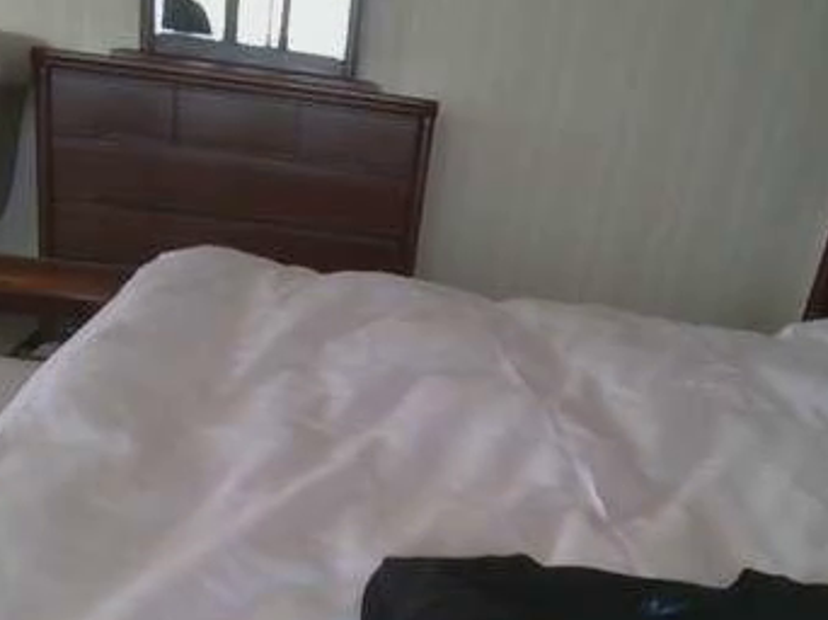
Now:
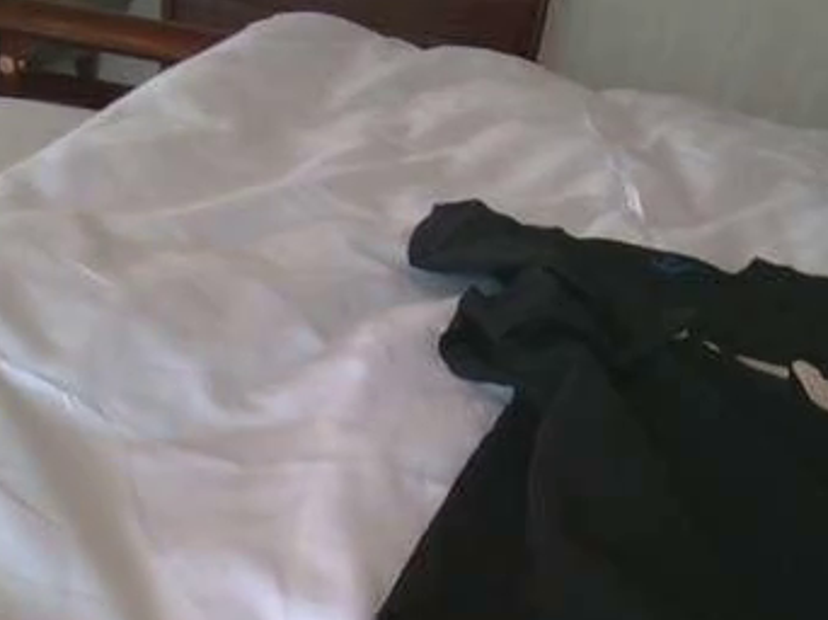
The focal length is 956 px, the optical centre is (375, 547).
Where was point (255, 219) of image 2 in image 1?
[177, 619]
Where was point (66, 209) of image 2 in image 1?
out of view
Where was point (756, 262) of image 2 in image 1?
[747, 573]
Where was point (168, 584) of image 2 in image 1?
out of view
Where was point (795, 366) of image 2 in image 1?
out of view
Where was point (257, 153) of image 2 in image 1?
[166, 481]
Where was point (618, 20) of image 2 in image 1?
[489, 202]
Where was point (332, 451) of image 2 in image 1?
out of view
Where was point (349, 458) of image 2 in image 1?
out of view
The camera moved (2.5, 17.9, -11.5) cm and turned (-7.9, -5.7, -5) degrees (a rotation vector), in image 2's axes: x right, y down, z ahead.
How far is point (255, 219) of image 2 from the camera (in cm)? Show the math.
In image 1: (177, 619)
Lens distortion: small
Without the rotation = (177, 619) rotated by (7.9, 5.7, 5) degrees = (275, 474)
Parallax in y = 474 - 219 = 255 px
Pixels from centre = 474 - 547 = -73 px
Depth = (focal length * move down - pixels from centre * move ahead) / parallax = (956 * 17.9 - (-73) * (-11.5)) / 255 = (17112.4 - 839.5) / 255 = 16272.9 / 255 = 63.8 cm
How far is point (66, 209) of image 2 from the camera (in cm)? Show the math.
In image 1: out of view, so can't triangulate
Depth by eye ≈ 56.8 cm
